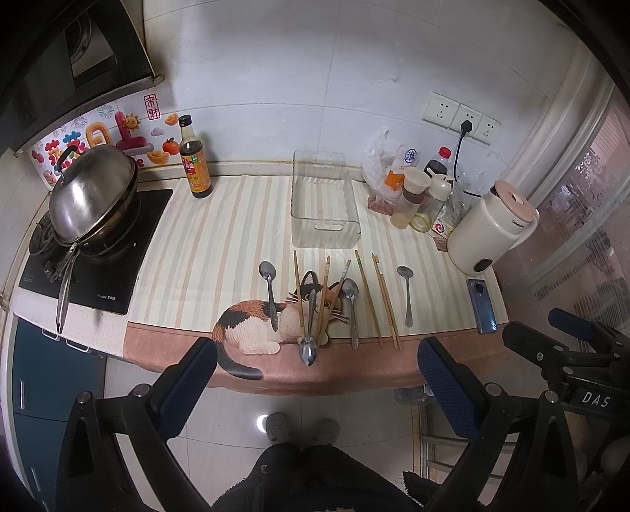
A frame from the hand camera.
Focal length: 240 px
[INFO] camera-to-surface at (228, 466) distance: 830 mm
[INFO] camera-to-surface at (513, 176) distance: 518 mm
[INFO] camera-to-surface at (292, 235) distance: 529 mm
